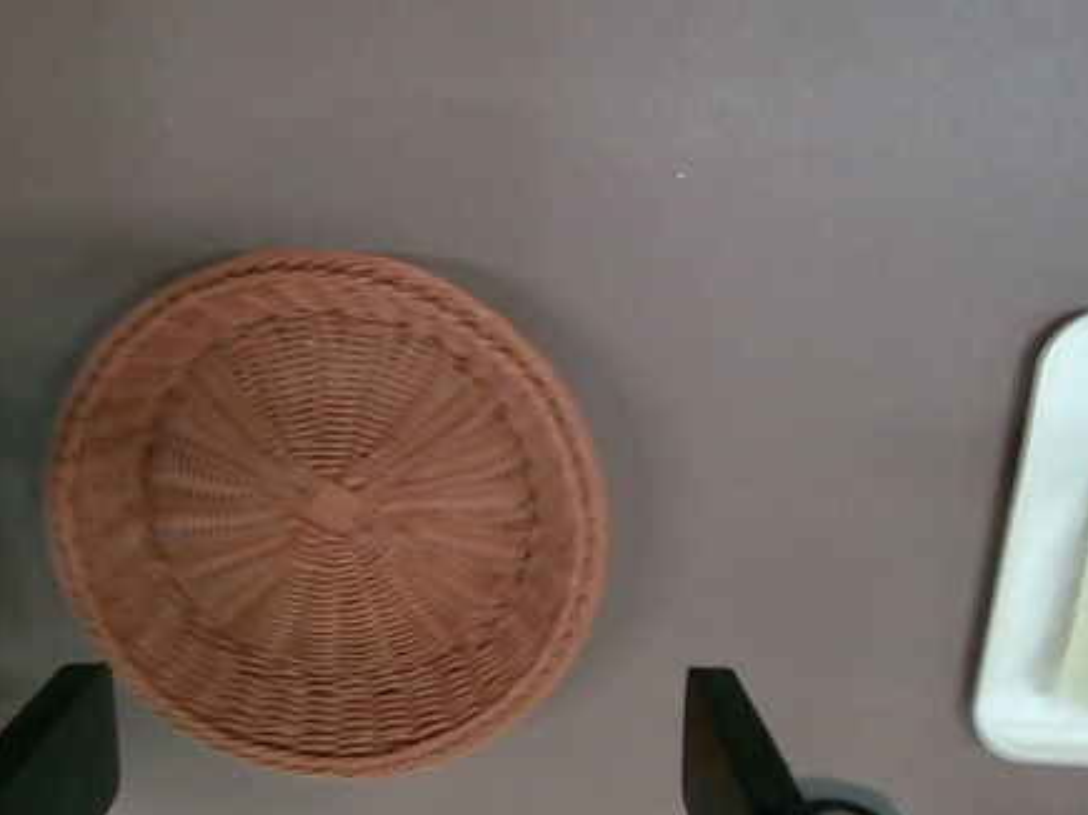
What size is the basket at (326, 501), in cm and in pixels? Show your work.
True size: about 29.0 cm
Opposite edges: (48, 473), (605, 553)
Size in pixels = sqrt((605 - 48)^2 + (553 - 473)^2) = 563 px
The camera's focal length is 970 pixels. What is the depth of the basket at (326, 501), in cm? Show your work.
Distance = focal length * true size / size in pixels = 970 * 29.0 / 563 = 50.0 cm
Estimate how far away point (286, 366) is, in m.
0.522
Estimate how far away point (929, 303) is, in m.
0.510
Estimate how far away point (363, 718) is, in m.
0.549
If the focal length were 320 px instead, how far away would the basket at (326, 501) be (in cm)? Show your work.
Distance = focal length * true size / size in pixels = 320 * 29.0 / 563 = 16.5 cm
